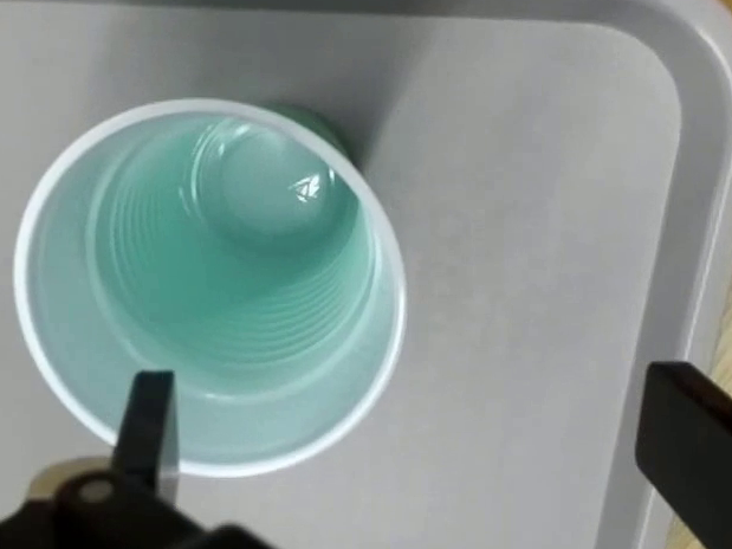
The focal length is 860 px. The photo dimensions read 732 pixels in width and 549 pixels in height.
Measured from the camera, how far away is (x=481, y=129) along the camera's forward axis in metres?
0.300

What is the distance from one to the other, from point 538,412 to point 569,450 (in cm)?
2.0

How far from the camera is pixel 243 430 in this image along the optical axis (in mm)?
222

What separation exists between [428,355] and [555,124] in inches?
3.67

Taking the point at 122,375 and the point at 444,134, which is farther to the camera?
the point at 444,134

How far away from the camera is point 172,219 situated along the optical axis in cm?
28.3

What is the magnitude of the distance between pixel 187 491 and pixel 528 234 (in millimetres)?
171

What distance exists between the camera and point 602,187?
305 mm

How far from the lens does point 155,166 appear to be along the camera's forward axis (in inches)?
10.24

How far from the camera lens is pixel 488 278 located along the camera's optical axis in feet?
1.040

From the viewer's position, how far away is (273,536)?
35.8 cm

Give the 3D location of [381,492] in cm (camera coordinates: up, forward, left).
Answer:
(-8.8, 34.9, -0.6)

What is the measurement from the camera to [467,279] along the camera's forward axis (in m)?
0.318

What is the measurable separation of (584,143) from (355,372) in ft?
0.430

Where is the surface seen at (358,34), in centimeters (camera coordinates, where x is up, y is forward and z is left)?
(7.9, 29.1, 0.3)

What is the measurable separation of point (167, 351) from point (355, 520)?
0.145 m

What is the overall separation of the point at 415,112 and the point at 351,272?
6.7 centimetres

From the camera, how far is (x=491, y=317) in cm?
32.2

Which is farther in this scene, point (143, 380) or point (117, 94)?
point (117, 94)

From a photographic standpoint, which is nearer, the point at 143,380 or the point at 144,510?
the point at 144,510

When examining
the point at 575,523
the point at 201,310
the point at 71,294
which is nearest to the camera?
the point at 71,294

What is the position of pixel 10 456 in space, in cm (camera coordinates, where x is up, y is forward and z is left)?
(-7.8, 35.0, 15.2)

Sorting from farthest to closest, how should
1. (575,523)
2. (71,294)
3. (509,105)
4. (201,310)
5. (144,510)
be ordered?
1. (575,523)
2. (509,105)
3. (201,310)
4. (71,294)
5. (144,510)
